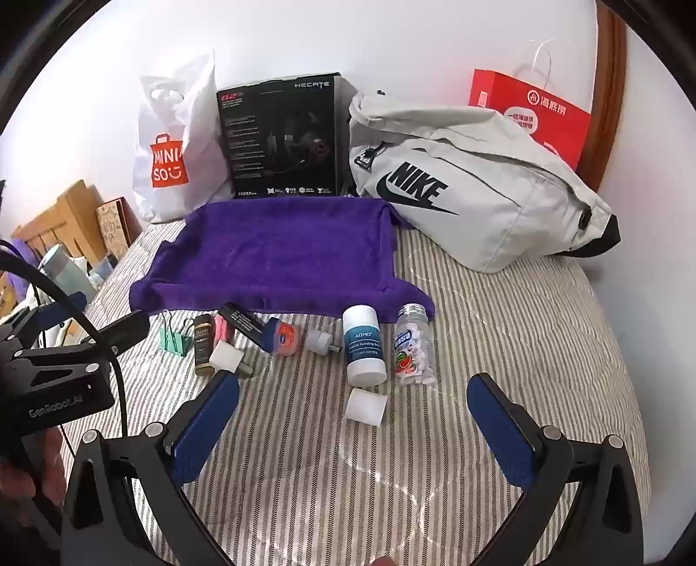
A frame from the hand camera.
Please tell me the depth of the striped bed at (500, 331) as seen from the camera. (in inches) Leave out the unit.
11.3
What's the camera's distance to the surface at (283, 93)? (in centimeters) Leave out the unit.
33.0
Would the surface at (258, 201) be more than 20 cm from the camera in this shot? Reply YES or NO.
YES.
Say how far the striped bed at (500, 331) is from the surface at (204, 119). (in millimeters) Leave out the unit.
557
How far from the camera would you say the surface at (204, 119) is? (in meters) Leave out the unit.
0.332
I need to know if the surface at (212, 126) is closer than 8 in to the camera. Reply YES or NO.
NO.
